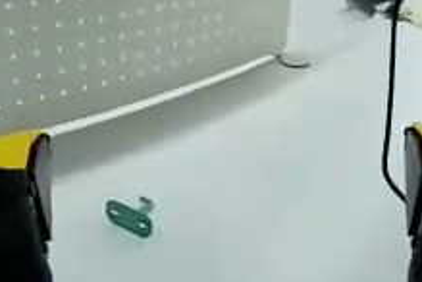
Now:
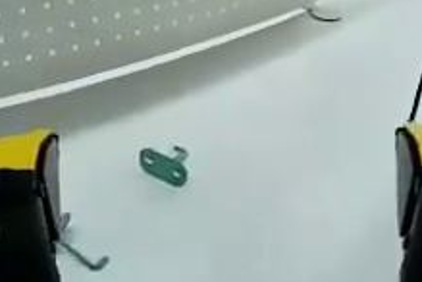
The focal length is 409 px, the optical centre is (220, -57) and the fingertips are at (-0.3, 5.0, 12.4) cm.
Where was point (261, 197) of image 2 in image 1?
[228, 248]
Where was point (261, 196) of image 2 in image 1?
[228, 246]
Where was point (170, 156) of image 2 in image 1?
[136, 207]
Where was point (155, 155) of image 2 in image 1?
[120, 206]
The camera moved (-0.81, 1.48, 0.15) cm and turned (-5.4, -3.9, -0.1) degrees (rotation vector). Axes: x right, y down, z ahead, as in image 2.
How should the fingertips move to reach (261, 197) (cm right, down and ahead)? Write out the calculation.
Match in image 1: (228, 248)
Lens distortion: too large to triangulate
Depth by eye ≈ 27.4 cm
Right of the camera ≈ 3.2 cm
Down from the camera ≈ 19.8 cm
Offset = (right, down, depth) - fingertips = (3.2, 19.8, 27.4) - (-0.3, 5.0, 12.4) = (3.5, 14.8, 15.0) cm
Between the fingers? no
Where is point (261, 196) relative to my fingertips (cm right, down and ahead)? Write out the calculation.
Match in image 1: (228, 246)
Lens distortion: too large to triangulate
Depth by eye ≈ 27.6 cm
Right of the camera ≈ 3.2 cm
Down from the camera ≈ 19.8 cm
Offset = (right, down, depth) - fingertips = (3.2, 19.8, 27.6) - (-0.3, 5.0, 12.4) = (3.5, 14.8, 15.2) cm
Between the fingers? no
